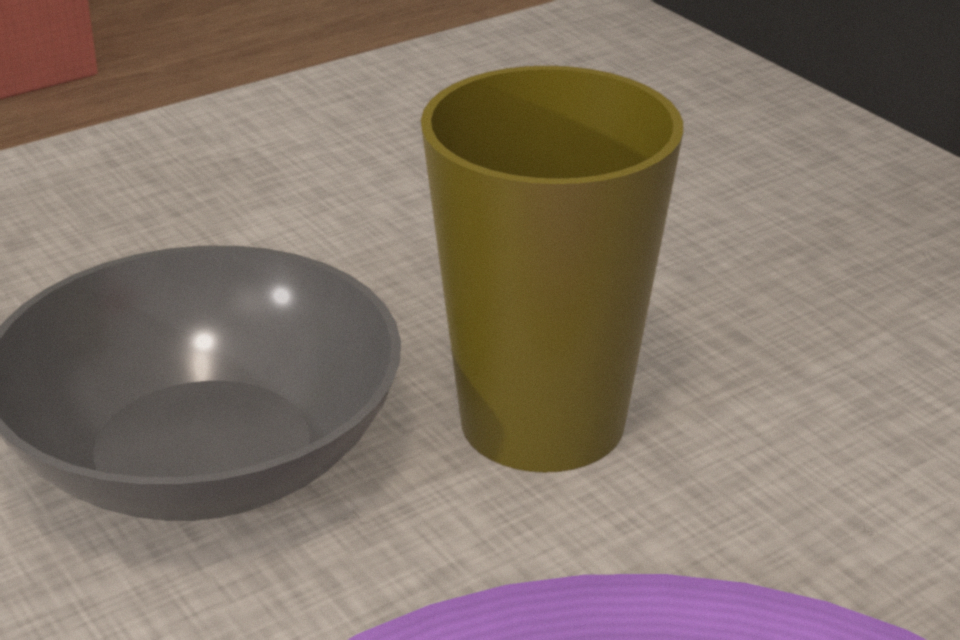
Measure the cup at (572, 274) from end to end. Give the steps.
Real span ≈ 12.3 cm
Edge pixels: (544, 65), (597, 460)
Span in the image = √((597 - 544)² + (460 - 65)²) = 399 px
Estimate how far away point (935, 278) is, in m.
0.609
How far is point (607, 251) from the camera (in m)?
0.463
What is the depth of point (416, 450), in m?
0.522
